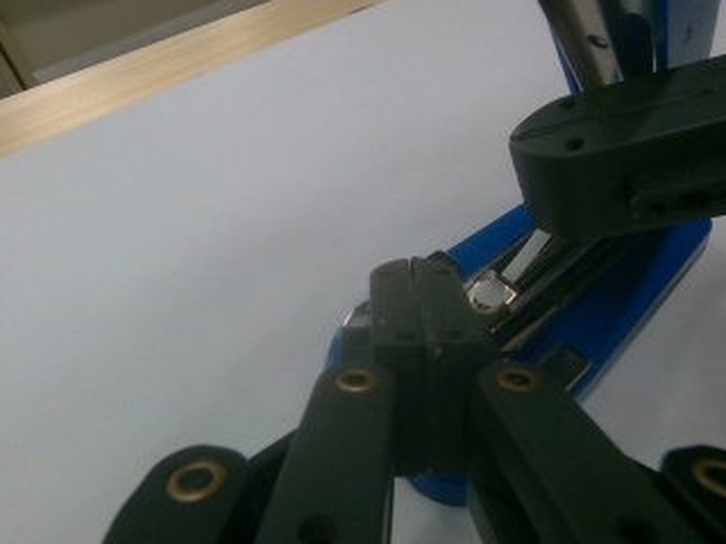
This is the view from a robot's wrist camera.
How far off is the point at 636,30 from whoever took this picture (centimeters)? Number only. 8.8
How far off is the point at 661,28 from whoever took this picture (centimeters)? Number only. 8.4
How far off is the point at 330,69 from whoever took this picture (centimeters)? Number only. 25.2
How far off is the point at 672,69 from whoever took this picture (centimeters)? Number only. 8.6
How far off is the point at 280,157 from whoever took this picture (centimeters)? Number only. 20.4
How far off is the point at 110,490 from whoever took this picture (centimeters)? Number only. 12.0
